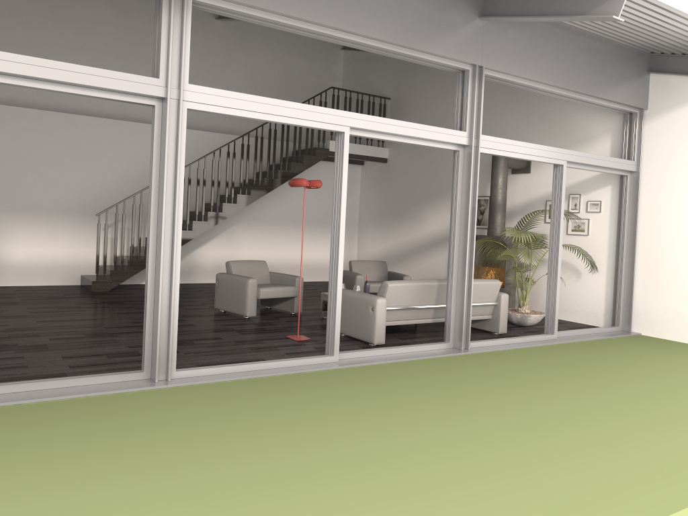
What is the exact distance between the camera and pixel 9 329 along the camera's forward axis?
643 cm

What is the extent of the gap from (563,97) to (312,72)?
25.8ft

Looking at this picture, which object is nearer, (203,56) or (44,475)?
(44,475)

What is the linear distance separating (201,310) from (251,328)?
1450 millimetres

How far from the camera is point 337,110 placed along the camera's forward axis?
545 cm

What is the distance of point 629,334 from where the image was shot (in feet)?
26.1

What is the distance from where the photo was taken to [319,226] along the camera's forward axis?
1326 centimetres

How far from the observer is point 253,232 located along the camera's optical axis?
12.4 metres

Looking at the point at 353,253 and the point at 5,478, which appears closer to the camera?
the point at 5,478

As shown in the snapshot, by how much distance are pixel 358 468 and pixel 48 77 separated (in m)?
3.31

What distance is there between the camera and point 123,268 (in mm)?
10278

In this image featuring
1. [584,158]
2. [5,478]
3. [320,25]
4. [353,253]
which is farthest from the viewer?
[353,253]

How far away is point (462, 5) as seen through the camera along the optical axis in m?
6.17

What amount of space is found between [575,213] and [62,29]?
965 centimetres

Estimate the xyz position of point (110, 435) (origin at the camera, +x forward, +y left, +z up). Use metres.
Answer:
(3.52, 1.38, -1.18)

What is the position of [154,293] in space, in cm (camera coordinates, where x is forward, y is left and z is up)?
(469, 149, -46)

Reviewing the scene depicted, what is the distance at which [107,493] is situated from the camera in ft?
9.15

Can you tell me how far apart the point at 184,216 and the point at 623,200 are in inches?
304

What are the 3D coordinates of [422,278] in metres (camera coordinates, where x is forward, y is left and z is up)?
(11.90, -1.58, -0.87)

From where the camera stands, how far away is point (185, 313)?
8.06 meters

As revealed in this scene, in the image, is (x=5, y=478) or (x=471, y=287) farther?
(x=471, y=287)

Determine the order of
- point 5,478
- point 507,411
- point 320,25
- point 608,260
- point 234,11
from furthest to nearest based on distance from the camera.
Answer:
point 608,260 > point 320,25 > point 234,11 > point 507,411 > point 5,478

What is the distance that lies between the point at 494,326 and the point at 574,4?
3887mm
